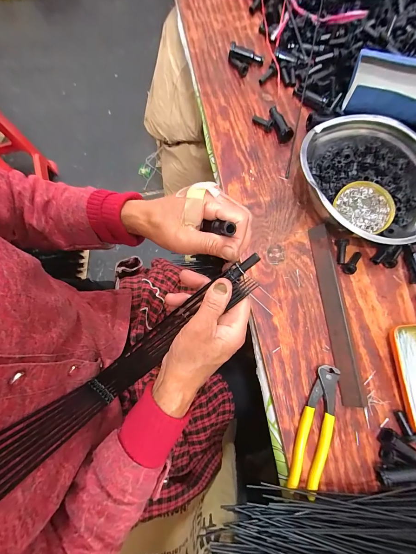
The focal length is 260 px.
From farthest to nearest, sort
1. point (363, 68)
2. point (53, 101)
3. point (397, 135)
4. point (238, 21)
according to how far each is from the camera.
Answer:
point (53, 101) > point (238, 21) > point (363, 68) > point (397, 135)

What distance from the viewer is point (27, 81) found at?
1569 millimetres

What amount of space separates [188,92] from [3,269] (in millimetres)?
866

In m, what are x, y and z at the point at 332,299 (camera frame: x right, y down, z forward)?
(0.187, 0.037, 0.388)

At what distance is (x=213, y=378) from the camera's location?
55.4 centimetres

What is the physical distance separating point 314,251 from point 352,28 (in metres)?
0.41

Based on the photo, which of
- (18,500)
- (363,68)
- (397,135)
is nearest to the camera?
(18,500)

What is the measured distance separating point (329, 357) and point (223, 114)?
45.4 cm

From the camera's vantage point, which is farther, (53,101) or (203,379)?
(53,101)

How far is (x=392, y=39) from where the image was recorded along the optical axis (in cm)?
48.6

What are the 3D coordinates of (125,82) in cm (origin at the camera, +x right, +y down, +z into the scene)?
(-48.8, -113.4, 164.9)

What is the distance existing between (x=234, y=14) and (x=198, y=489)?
947 mm

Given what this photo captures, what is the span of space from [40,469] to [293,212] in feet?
1.46

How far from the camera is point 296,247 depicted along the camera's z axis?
0.42 m

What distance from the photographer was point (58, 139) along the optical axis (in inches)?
64.86

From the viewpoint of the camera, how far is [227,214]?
0.26 m

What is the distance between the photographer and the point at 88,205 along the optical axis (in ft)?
0.99

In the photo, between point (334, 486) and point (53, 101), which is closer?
point (334, 486)

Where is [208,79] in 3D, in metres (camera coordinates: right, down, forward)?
(0.001, -0.374, 0.538)

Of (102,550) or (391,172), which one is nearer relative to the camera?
(102,550)

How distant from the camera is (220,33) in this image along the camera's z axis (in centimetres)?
57.0

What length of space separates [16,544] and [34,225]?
302mm

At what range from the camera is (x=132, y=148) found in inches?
66.18
